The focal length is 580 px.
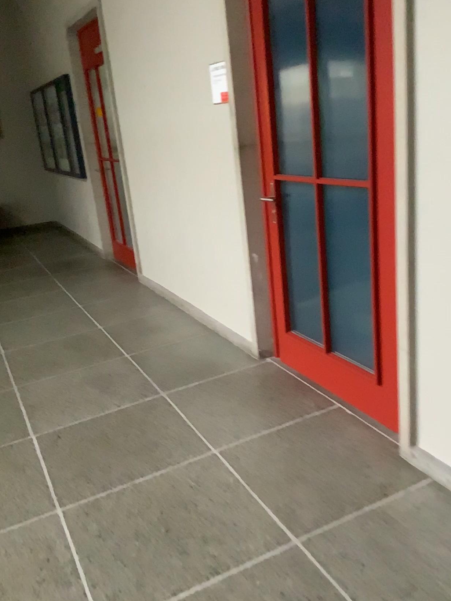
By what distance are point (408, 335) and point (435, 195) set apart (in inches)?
23.0

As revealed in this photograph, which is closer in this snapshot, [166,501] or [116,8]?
[166,501]

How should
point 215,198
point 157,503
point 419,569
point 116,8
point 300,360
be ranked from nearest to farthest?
point 419,569 < point 157,503 < point 300,360 < point 215,198 < point 116,8

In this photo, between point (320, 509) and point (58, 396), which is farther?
point (58, 396)

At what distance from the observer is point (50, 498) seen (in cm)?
244

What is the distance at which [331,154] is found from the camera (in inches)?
161

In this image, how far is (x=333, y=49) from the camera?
154 inches

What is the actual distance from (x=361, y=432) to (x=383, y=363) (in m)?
0.34

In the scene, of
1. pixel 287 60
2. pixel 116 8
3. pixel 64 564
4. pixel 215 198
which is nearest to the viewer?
pixel 64 564

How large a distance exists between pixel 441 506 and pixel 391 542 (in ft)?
0.92

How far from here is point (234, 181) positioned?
3.35 metres

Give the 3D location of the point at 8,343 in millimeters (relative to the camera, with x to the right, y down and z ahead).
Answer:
(-1548, 311, 4215)

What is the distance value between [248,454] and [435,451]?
785 mm

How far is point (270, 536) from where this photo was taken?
2.08 meters

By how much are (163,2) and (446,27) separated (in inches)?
96.0

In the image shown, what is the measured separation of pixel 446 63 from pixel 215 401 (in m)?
1.94

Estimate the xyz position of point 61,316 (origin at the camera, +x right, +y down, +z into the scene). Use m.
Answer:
(-1.31, 0.13, 4.68)

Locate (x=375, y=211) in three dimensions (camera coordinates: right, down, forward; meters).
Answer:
(0.61, -0.36, 2.36)

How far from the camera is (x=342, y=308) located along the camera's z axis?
3194 millimetres

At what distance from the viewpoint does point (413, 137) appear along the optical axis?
2009mm

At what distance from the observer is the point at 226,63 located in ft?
10.1

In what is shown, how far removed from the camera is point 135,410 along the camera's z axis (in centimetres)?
307
